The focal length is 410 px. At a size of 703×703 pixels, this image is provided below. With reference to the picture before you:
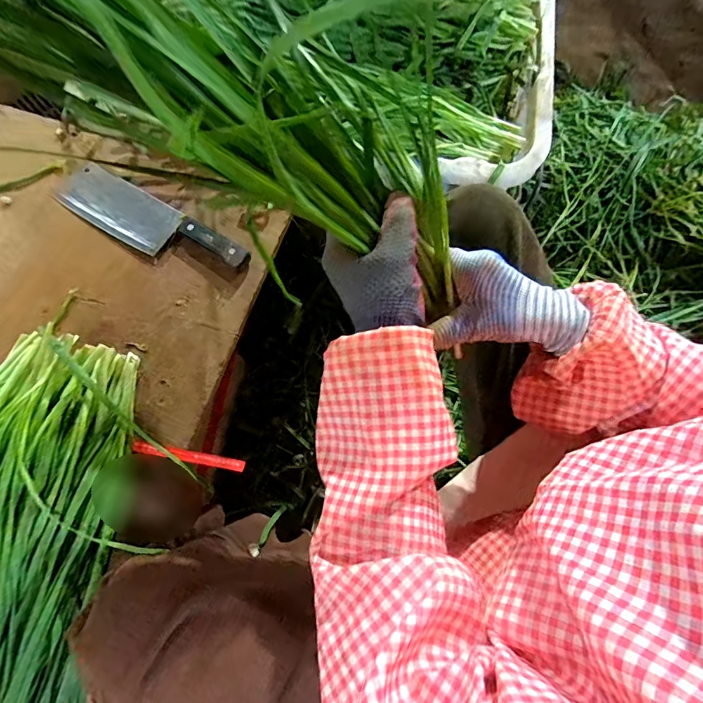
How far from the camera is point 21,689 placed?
14.95 inches

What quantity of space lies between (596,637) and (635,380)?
21.2 cm

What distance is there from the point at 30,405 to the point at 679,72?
5.539 ft

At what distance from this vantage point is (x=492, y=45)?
60.1cm

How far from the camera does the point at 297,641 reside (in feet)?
1.154

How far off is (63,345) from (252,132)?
337mm

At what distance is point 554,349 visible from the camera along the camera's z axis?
0.350 meters

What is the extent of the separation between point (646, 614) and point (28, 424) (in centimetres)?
50.0

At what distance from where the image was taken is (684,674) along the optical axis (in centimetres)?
15.2

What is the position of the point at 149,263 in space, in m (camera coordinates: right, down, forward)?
(-0.248, -0.108, 0.507)

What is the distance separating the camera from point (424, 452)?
28.2 cm

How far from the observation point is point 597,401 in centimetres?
35.0

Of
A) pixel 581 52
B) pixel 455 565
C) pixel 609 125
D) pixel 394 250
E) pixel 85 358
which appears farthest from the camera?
pixel 581 52

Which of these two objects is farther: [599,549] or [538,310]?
[538,310]

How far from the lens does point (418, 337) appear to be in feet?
0.962

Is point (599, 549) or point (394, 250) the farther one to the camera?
point (394, 250)

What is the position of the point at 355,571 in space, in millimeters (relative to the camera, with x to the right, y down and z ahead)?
(3, 141, 262)

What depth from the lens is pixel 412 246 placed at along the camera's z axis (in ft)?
0.985

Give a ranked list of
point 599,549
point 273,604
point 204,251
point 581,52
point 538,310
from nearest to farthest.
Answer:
point 599,549 → point 538,310 → point 273,604 → point 204,251 → point 581,52

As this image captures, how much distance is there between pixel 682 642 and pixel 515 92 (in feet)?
2.381

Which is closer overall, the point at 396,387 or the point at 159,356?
the point at 396,387

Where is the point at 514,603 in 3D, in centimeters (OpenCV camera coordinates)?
(10.1, 15.6, 25.4)

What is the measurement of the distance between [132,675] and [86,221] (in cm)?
49.2
